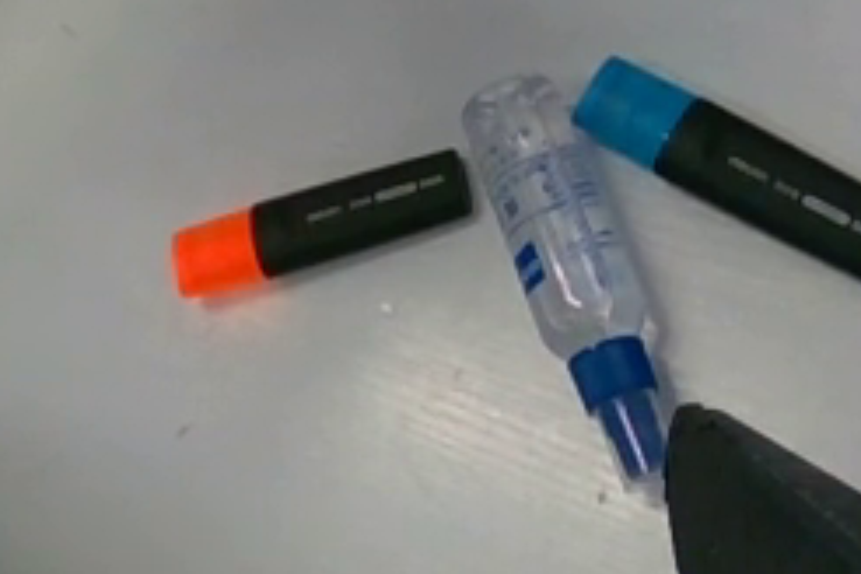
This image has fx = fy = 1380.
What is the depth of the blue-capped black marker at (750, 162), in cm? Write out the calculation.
Physical size ≈ 2.4 cm
Opposite edges: (726, 208), (766, 134)
Size in pixels = √((766 - 726)² + (208 - 134)²) = 84 px
Depth = focal length × physical size / size in pixels = 1380 × 2.4 / 84 = 39.4 cm
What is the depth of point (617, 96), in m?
0.42
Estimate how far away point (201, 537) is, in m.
0.46
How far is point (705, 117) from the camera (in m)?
0.41
